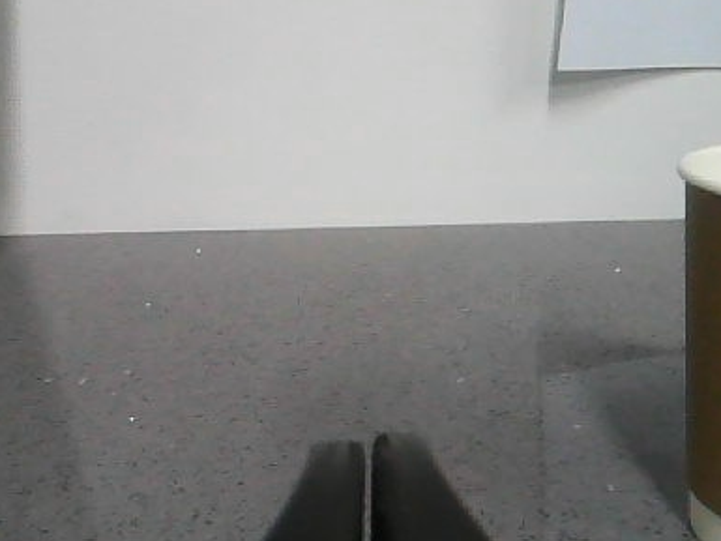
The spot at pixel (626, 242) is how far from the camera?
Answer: Somewhere near 65.8 centimeters.
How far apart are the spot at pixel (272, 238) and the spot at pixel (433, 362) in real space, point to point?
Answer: Just about 24.2 centimeters.
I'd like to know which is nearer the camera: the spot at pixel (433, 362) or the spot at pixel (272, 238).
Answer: The spot at pixel (433, 362) is the nearer one.
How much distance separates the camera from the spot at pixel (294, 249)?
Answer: I'd say 65.6 centimeters.
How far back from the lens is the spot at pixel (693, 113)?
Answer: The depth is 68.1 centimeters.
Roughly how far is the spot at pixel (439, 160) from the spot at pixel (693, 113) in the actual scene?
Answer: Roughly 19.0 centimeters in a straight line.
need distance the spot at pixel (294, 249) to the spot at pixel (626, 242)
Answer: About 23.7 centimeters.
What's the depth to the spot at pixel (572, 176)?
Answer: I'd estimate 69.4 centimeters.
